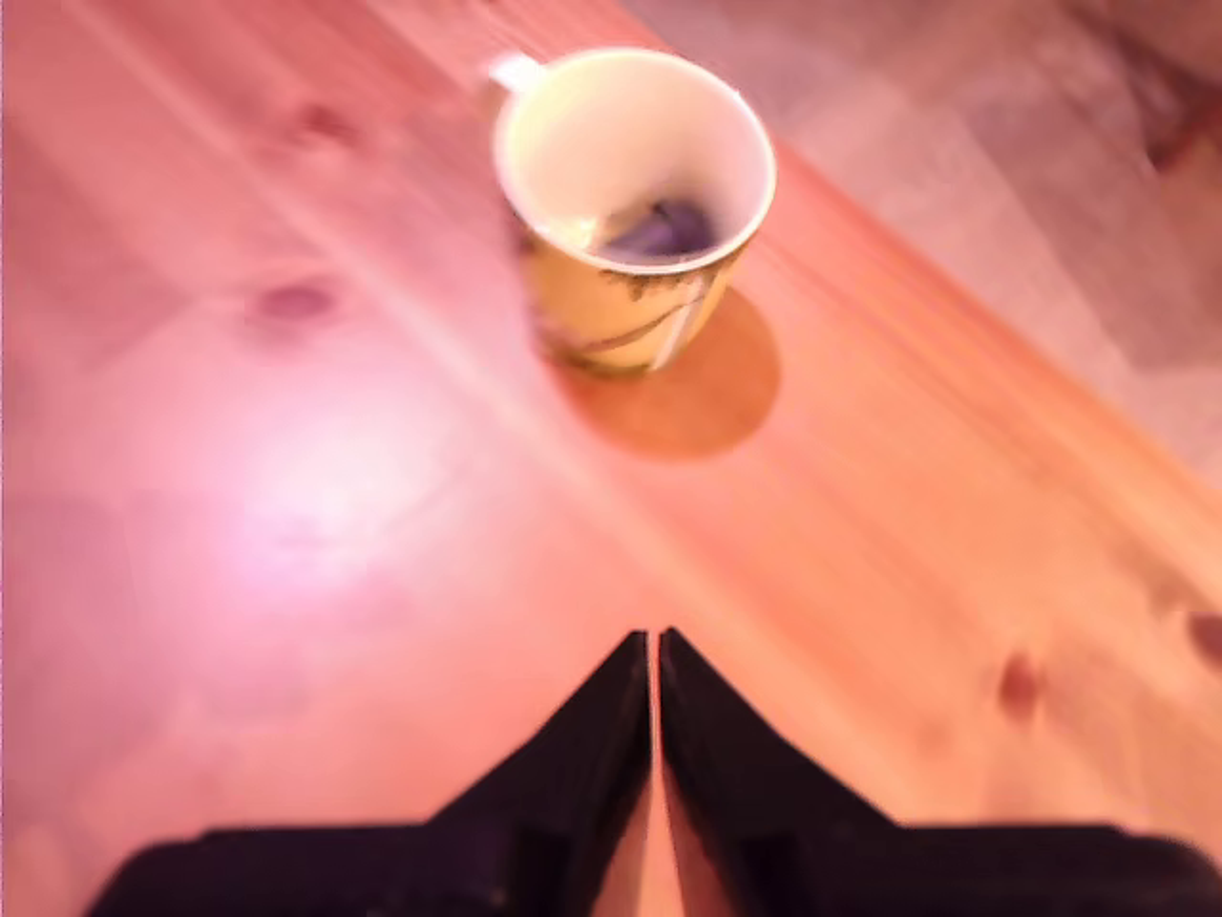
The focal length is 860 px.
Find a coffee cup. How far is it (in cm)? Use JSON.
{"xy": [634, 182], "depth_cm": 31.3}
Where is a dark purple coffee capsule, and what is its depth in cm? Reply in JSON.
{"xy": [659, 230], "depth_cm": 33.3}
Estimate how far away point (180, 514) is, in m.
0.29
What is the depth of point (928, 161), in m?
1.36
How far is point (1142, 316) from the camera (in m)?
1.30
